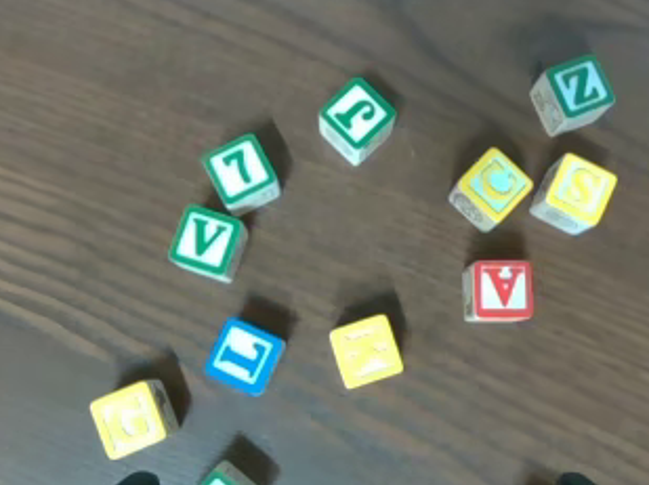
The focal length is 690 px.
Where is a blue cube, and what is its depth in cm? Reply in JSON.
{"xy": [244, 357], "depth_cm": 33.8}
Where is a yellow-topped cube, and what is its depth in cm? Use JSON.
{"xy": [366, 347], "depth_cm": 34.0}
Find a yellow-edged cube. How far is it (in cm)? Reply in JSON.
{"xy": [131, 414], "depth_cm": 33.3}
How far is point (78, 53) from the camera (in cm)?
39.0
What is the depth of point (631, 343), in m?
0.374
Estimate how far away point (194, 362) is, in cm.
36.7
